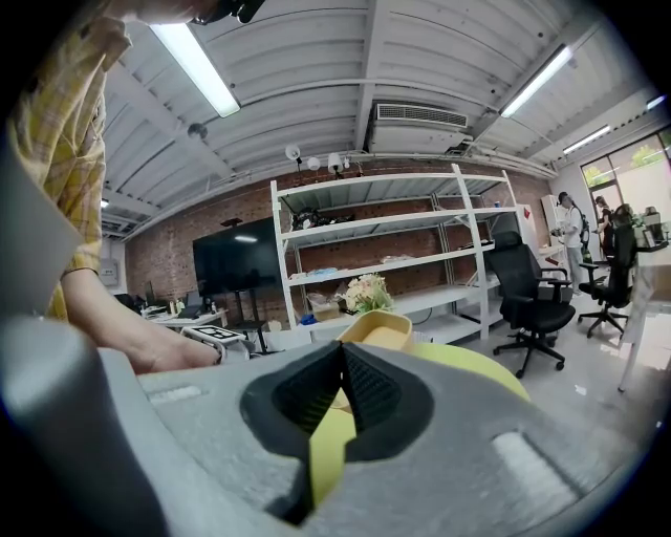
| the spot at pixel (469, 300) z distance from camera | 2.06 meters |
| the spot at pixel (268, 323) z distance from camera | 2.13 meters |
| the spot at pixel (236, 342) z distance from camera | 0.18 meters |
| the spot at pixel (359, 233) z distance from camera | 1.96 meters |
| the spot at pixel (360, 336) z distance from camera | 0.30 meters |
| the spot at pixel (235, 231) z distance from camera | 1.66 meters |
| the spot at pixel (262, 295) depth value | 2.15 meters |
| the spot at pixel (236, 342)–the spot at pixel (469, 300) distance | 2.93 meters |
